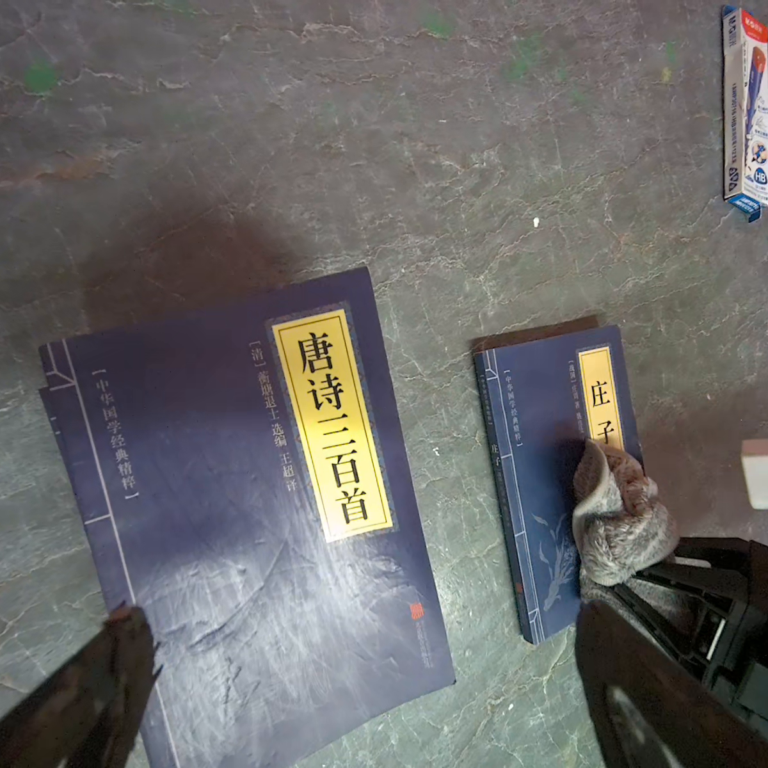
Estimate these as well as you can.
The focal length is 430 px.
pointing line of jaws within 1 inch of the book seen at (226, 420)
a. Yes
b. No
b.
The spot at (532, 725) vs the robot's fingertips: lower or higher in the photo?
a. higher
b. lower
b.
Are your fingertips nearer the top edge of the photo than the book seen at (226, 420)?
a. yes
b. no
b.
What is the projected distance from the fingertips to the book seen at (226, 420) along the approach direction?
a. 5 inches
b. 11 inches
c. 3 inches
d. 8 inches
c.
